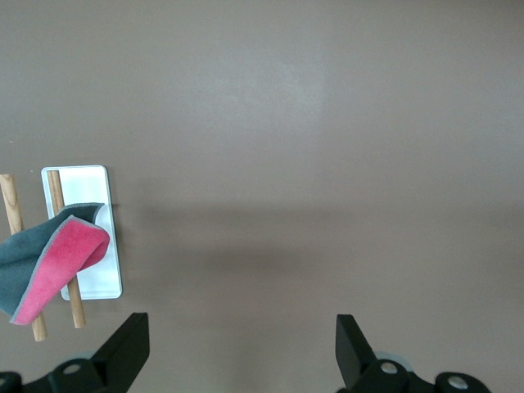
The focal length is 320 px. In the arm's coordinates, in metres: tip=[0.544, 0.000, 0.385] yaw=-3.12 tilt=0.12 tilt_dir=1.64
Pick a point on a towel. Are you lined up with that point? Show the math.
Towel: at (41, 258)
Spot straight below the gripper: (257, 189)
Offset right in the picture ≈ -0.281 m
Offset up in the picture ≈ -0.059 m
Picture right, in the arm's axes = (cos(yaw), sin(yaw)) = (cos(-3.12), sin(-3.12)) = (-1.000, -0.022)
Picture up, in the arm's axes = (-sin(yaw), cos(yaw)) = (0.022, -1.000)
Move = offset right · picture right + offset up · picture up = -0.281 · (-1.000, -0.022) + (-0.059) · (0.022, -1.000) = (0.280, 0.065) m
New position = tip + move = (0.544, 0.000) + (0.280, 0.065) = (0.824, 0.065) m
Length of the move = √(0.280² + 0.065²) = 0.287 m
Lined up (within 0.02 m)? 0.287 ≥ 0.02, so no
